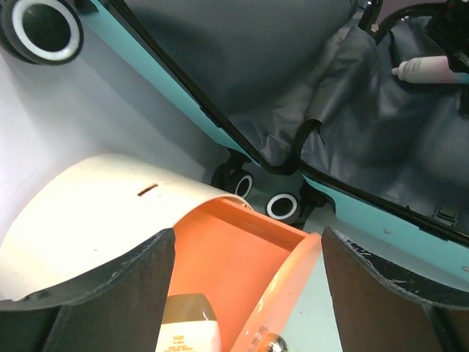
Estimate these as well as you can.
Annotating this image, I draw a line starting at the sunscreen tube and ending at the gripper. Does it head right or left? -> Right
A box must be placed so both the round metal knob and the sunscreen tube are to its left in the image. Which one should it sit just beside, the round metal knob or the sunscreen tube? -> The round metal knob
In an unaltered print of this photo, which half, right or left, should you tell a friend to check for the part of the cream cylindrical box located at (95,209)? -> Left
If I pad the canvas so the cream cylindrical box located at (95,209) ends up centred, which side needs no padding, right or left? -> Right
